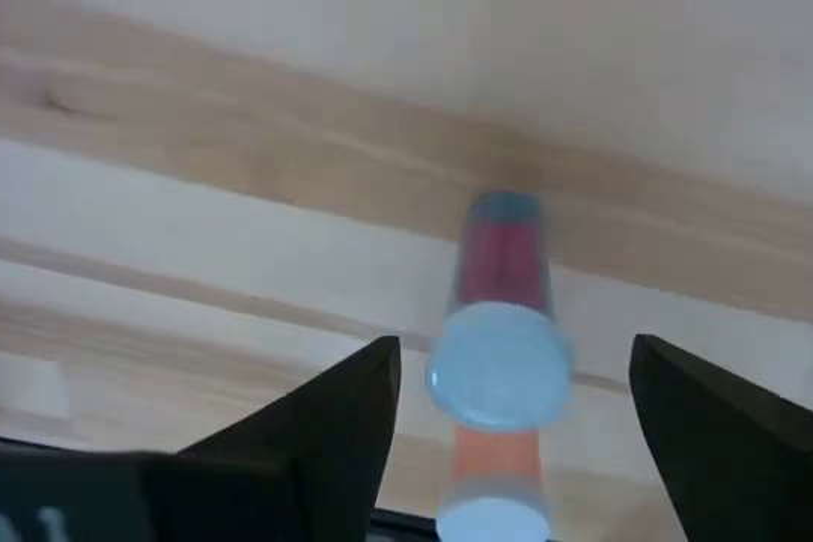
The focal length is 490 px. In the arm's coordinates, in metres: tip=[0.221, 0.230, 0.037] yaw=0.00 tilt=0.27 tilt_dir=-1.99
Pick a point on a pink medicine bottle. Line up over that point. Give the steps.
Pink medicine bottle: at (499, 325)
Spot straight below the gripper: (517, 354)
Gap right in the image ≈ -0.004 m
Gap up in the image ≈ 0.021 m
Image right, in the arm's axes = (cos(yaw), sin(yaw)) = (cos(0.00), sin(0.00)) = (1.000, 0.000)
Image up, in the arm's axes = (-sin(yaw), cos(yaw)) = (0.000, 1.000)
Move = gap right * image right + gap up * image up = -0.004 * (1.000, 0.000) + 0.021 * (0.000, 1.000) = (-0.004, 0.021) m
Goal = tip + move = (0.221, 0.230) + (-0.004, 0.021) = (0.217, 0.251) m
Length of the move = sqrt((-0.004)^2 + 0.021^2) = 0.021 m
Lined up to begin with (within 0.02 m)? 0.021 >= 0.02, so no
